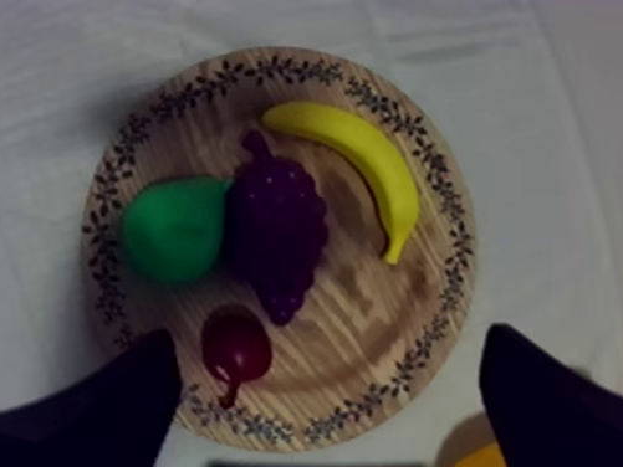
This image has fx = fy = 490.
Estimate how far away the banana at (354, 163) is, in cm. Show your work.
True span ≈ 12.5 cm
Opposite edges: (299, 101), (412, 228)
Span in pixels = √((412 - 299)² + (228 - 101)²) = 170 px
Distance = focal length × true span / span in pixels = 490 × 12.5 / 170 = 36.0 cm
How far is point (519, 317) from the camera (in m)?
0.425
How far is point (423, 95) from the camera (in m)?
0.396
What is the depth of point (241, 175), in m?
0.308
